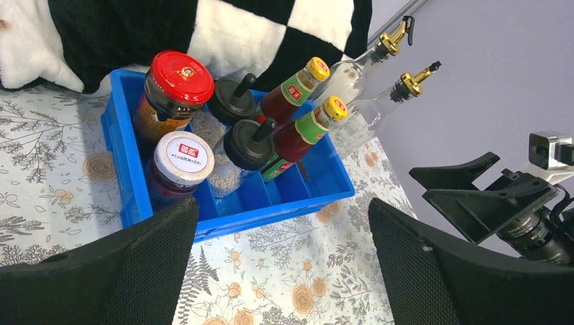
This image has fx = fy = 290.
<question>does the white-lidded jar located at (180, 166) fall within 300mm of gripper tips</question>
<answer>yep</answer>
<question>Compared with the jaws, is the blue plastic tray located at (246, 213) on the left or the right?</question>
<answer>Left.</answer>
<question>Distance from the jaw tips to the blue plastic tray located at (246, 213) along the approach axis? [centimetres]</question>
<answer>Close to 9cm.</answer>
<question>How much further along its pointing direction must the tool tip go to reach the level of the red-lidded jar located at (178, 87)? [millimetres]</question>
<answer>Roughly 161mm ahead of the tips.</answer>
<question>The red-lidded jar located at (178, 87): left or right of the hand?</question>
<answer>Left, judging by the image.</answer>
